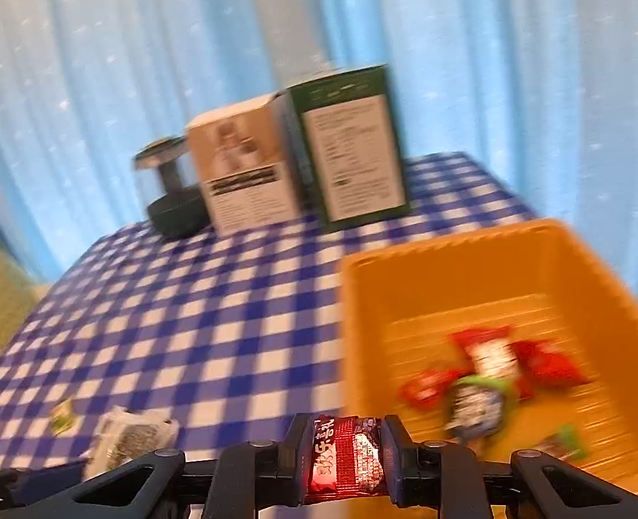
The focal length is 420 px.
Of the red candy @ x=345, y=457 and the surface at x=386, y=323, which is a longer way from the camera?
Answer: surface at x=386, y=323
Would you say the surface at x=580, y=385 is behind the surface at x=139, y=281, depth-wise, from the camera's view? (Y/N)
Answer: N
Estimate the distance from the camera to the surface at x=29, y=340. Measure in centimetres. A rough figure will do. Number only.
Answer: 56
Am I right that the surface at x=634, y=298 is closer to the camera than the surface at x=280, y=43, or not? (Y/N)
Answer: Y
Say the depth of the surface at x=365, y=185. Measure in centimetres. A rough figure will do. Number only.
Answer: 55
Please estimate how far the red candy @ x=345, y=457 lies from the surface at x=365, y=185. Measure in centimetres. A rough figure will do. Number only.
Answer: 47
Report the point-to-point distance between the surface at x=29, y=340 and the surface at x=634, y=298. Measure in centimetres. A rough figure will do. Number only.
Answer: 75
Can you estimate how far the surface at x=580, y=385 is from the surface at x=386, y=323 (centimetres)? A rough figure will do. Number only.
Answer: 18
